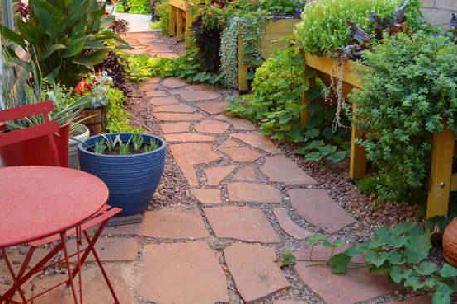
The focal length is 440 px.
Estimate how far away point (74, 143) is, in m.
2.895
